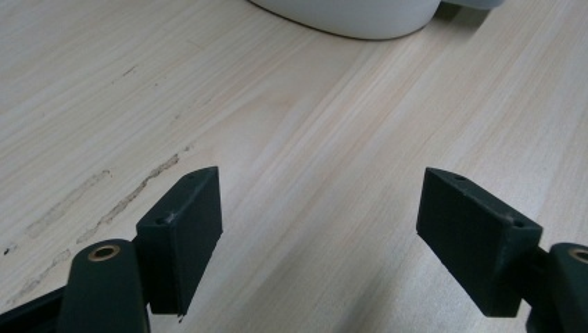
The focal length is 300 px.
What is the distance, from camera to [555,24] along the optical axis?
0.658 feet

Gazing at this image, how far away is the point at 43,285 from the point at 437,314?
0.552ft

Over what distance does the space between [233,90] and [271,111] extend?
3.0 centimetres

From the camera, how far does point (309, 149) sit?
0.161 meters

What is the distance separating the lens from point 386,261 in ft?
0.423

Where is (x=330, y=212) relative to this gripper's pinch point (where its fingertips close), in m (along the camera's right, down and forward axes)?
(0.008, 0.014, 0.028)

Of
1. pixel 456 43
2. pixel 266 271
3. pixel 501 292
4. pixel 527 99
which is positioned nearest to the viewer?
pixel 501 292

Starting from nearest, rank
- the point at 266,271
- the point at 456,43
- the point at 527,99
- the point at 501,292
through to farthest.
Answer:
the point at 501,292, the point at 266,271, the point at 527,99, the point at 456,43

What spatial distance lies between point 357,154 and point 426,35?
0.110 meters

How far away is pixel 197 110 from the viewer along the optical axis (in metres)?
0.180

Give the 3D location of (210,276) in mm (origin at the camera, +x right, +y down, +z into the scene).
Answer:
(-36, 48, 130)

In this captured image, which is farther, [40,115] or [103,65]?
[103,65]

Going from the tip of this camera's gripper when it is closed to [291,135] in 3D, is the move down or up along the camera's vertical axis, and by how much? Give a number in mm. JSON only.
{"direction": "up", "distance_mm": 25}

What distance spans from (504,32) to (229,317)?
0.238m

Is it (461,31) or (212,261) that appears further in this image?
(461,31)

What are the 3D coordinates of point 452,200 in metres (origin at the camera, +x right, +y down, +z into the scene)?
(0.044, 0.009, 0.084)

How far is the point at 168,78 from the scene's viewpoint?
196 mm

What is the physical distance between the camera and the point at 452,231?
0.084 m

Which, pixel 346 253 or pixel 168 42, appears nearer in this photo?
pixel 346 253

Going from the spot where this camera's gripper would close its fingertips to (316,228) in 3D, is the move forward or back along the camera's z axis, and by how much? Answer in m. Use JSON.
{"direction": "forward", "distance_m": 0.025}

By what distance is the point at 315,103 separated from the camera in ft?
0.582

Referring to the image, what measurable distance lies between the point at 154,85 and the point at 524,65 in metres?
0.232

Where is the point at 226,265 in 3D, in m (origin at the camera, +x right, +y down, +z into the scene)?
(-0.030, 0.044, 0.132)

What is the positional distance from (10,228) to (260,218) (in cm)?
12.4

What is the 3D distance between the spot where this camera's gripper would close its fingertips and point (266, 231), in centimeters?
4.1

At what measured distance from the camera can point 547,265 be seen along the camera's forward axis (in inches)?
2.53

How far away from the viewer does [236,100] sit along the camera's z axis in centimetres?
18.2
